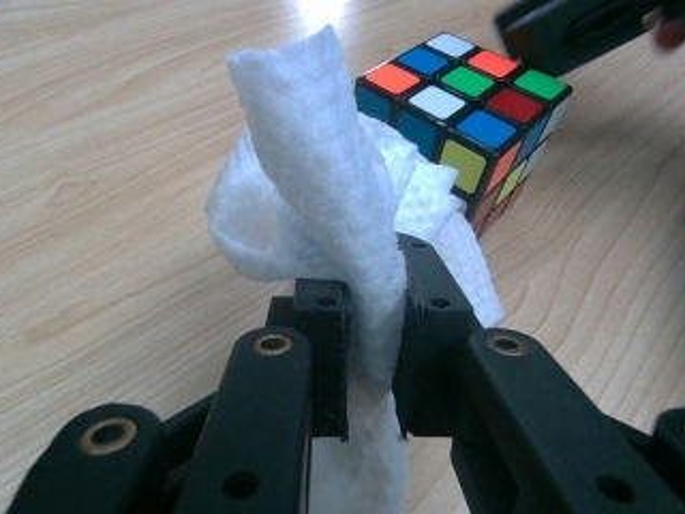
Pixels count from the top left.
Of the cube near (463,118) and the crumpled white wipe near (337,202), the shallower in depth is the crumpled white wipe.
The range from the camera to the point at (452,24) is 31.7 cm.
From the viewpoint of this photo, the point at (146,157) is 20.5 cm away.
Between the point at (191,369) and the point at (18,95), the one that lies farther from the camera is the point at (18,95).
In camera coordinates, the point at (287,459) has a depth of 5.0 cm.
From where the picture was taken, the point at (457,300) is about 7.9 cm away.
